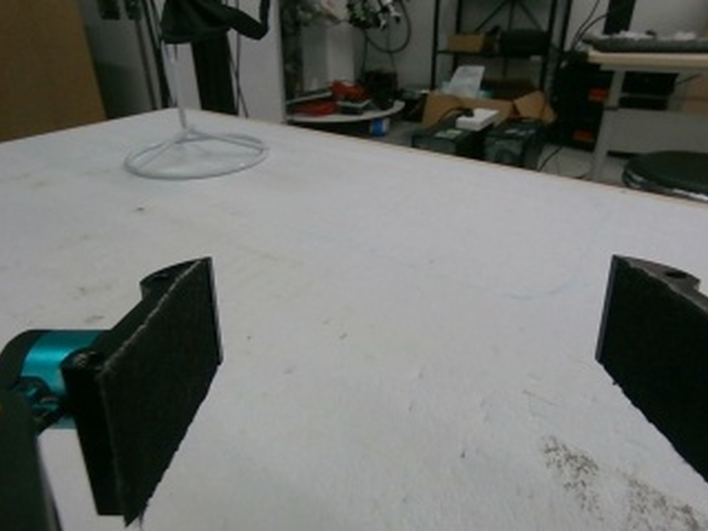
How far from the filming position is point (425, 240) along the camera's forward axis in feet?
1.041

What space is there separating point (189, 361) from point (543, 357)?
17.4 cm

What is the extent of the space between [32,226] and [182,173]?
131mm

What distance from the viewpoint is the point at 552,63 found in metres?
2.804

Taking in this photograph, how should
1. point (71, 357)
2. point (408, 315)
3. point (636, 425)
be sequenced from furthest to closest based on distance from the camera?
point (408, 315) > point (636, 425) > point (71, 357)

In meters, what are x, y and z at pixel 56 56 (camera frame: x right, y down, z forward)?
(-1.123, -0.790, 1.811)

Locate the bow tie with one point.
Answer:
[211,18]

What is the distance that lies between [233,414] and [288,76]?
3337 mm

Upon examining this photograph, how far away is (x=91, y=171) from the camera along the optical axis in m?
0.451

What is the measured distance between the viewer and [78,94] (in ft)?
6.276

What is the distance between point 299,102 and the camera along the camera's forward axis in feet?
9.903

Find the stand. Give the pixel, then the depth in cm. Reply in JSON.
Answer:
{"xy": [195, 155], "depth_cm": 48.8}

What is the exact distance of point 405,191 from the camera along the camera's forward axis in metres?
0.395

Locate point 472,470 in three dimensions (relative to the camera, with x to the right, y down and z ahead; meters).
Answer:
(0.041, 0.071, 0.166)

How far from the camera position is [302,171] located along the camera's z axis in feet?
1.452

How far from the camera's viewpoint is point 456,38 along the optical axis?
3073 millimetres

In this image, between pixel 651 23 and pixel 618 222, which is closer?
pixel 618 222

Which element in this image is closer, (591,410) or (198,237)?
(591,410)

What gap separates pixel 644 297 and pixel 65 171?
497 millimetres
